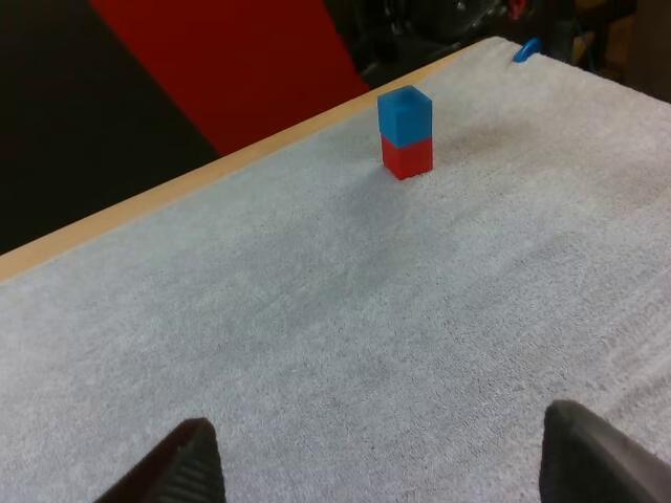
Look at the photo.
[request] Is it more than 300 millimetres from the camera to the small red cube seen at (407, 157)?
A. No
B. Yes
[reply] B
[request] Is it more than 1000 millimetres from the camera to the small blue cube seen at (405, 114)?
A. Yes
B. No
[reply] B
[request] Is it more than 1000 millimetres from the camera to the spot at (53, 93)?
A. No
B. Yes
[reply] A
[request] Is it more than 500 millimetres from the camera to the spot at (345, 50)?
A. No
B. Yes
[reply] B
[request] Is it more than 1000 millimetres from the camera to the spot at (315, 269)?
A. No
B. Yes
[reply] A
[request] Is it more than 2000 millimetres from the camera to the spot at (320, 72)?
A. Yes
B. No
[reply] B
